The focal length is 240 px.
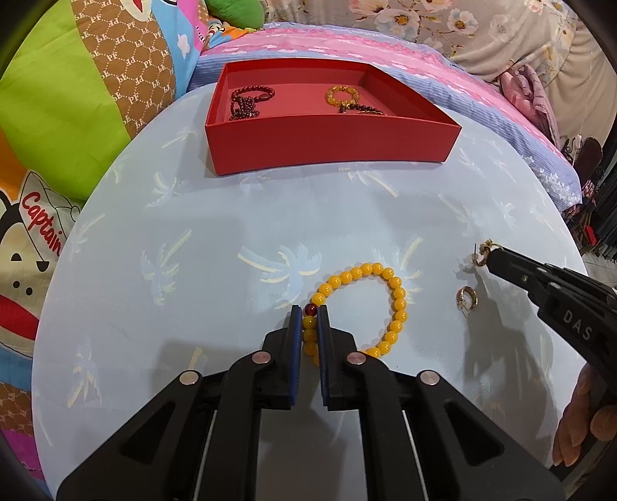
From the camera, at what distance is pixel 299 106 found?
0.266 metres

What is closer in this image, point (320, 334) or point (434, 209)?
point (320, 334)

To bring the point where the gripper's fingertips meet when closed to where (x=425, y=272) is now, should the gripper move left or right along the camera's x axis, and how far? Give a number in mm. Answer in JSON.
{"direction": "right", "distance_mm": 80}

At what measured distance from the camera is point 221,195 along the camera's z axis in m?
0.171

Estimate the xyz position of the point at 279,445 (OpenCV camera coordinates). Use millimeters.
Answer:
(-15, 98, 88)

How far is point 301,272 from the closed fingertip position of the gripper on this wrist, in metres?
0.025

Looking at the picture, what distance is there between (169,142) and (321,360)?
25.9 centimetres

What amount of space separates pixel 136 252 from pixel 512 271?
0.854 ft

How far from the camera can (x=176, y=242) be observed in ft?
0.476

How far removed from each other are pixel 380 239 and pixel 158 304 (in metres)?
0.152

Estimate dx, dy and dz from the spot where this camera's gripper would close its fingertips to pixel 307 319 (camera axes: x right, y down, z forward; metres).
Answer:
(0.000, 0.003, -0.005)

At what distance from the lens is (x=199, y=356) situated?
4.30 inches

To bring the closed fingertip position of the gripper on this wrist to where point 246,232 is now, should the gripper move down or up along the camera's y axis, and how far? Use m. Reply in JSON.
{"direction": "up", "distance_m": 0.046}

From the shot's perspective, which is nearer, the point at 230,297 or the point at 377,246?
the point at 230,297

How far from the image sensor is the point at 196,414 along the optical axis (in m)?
0.052

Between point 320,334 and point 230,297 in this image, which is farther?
point 230,297

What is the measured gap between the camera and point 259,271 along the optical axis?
0.459ft

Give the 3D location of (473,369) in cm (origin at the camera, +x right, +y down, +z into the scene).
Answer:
(10.7, 7.7, 11.2)

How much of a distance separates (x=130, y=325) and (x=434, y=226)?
0.752 feet

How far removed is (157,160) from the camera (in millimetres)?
191

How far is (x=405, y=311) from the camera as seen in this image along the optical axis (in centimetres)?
13.3

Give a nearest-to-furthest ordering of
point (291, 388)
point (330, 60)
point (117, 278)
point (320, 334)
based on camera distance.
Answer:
point (291, 388), point (320, 334), point (117, 278), point (330, 60)

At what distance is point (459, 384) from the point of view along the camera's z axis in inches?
4.24

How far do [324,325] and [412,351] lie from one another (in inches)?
2.46

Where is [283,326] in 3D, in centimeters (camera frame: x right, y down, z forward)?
(-1.4, 4.1, 12.4)

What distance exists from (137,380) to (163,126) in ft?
0.930

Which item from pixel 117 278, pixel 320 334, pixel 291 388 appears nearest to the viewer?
pixel 291 388
